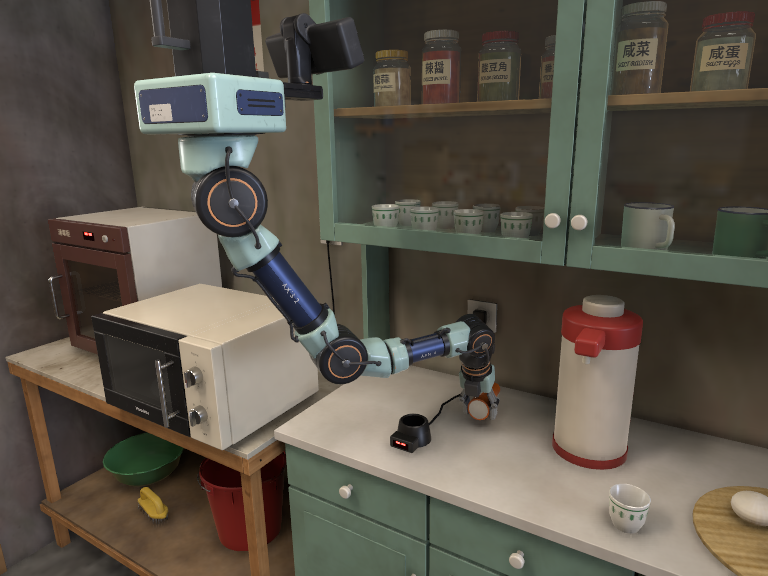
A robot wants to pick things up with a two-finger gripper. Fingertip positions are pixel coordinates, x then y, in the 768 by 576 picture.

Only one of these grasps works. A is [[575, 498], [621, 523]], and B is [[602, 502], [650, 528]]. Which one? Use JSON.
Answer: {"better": "B", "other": "slips"}

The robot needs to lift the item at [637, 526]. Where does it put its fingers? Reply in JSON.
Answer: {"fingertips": [[600, 511], [656, 525]]}

